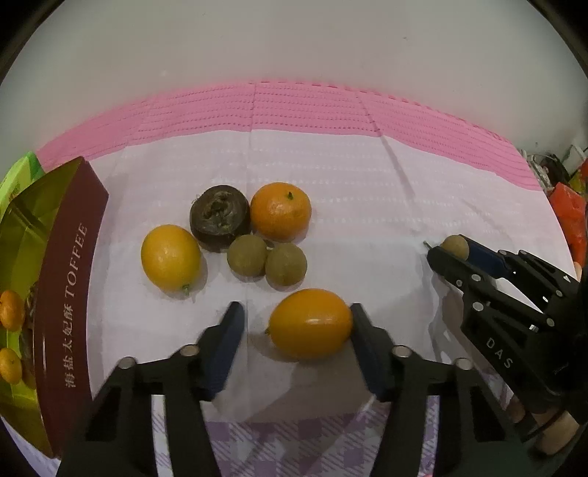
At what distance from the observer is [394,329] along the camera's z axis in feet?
0.414

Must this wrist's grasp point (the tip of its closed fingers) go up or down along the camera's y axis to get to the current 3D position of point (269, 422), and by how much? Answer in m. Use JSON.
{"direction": "down", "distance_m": 0.059}

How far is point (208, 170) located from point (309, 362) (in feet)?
0.549

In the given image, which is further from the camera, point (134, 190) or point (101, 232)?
point (134, 190)

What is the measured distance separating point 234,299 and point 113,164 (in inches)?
8.51

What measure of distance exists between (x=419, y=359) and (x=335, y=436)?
0.073 metres

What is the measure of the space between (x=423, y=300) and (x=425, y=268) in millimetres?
26

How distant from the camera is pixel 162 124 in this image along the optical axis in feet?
0.707

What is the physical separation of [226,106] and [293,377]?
29.1cm

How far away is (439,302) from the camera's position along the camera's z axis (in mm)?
136

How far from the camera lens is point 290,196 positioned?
13.1cm

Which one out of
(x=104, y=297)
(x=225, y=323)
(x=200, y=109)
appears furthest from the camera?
(x=200, y=109)

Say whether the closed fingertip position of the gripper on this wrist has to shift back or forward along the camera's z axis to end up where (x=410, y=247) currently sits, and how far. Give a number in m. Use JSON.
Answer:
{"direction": "forward", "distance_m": 0.026}

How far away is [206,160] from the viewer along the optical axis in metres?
0.184

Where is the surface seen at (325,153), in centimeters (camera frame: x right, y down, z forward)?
(2.9, -9.0, 20.0)

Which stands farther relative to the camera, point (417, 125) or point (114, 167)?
point (417, 125)

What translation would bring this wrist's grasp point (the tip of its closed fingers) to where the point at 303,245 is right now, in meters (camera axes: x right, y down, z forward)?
(0.006, -0.037, 0.020)

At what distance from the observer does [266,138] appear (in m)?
0.204

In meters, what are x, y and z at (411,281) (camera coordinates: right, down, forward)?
(0.082, 0.023, 0.143)

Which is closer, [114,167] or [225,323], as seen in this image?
[225,323]

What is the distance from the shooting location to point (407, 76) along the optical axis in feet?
0.856

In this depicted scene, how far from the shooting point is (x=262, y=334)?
120mm

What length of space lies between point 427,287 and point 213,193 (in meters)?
0.161

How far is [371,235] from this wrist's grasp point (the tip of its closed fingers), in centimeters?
7.6

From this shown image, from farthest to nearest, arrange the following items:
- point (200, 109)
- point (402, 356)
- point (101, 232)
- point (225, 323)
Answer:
point (200, 109) > point (101, 232) > point (225, 323) > point (402, 356)

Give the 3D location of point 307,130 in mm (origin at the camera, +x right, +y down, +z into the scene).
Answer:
(13, -127, 218)

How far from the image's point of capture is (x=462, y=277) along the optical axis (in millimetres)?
116
